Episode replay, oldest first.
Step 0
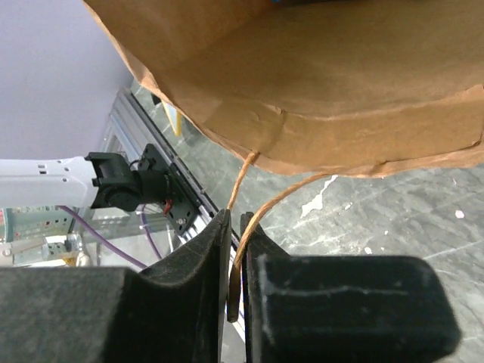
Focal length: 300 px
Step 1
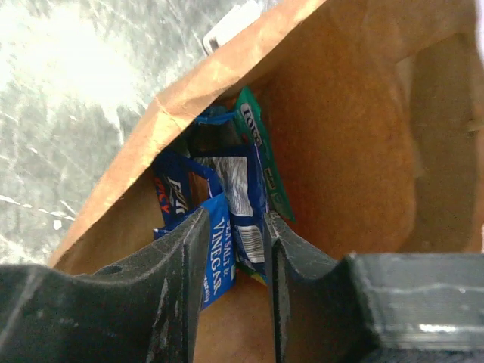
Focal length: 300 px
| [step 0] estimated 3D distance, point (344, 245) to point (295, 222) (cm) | 6.9 |
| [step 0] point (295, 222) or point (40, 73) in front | point (295, 222) |
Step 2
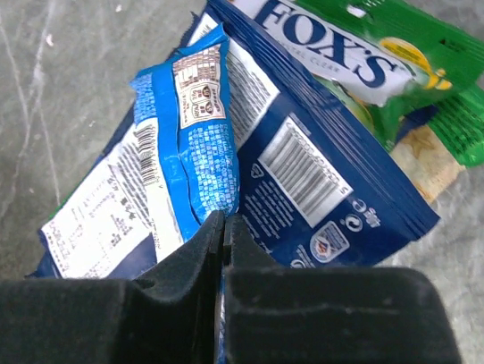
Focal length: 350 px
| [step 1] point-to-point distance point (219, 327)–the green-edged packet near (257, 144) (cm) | 17.8 |
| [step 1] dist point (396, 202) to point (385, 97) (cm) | 6.7 |
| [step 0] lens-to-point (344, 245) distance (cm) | 34.3 |
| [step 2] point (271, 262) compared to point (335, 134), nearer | point (271, 262) |
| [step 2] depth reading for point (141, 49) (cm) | 26.8 |
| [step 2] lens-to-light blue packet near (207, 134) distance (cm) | 15.1 |
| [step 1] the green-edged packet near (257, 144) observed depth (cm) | 26.3 |
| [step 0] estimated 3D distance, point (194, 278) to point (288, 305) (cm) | 3.9 |
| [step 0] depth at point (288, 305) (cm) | 3.1 |
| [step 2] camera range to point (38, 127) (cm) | 31.9 |
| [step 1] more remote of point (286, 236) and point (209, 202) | point (209, 202) |
